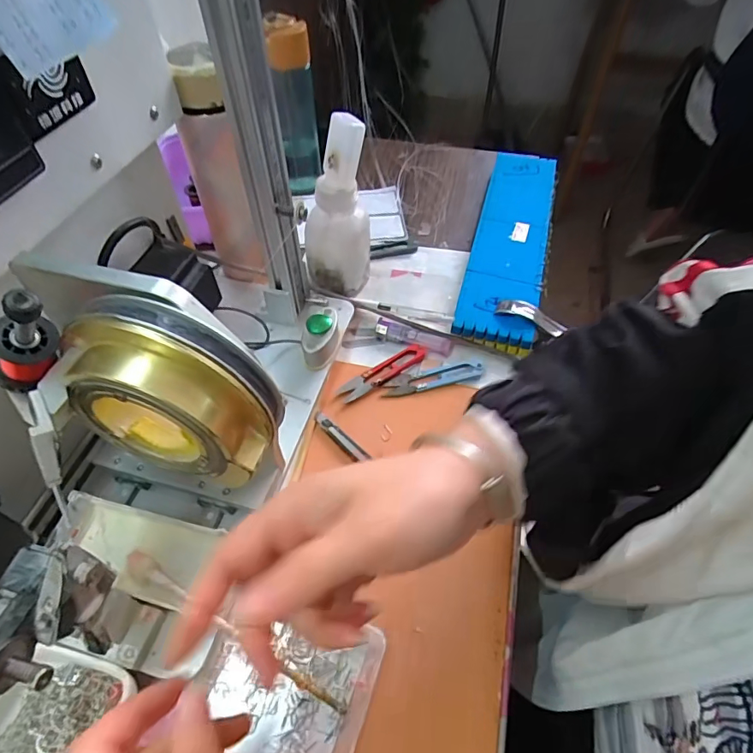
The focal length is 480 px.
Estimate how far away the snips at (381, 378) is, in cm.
45.9
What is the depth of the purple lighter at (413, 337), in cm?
48.2
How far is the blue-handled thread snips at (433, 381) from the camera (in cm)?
45.4
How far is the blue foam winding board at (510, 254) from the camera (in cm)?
57.0
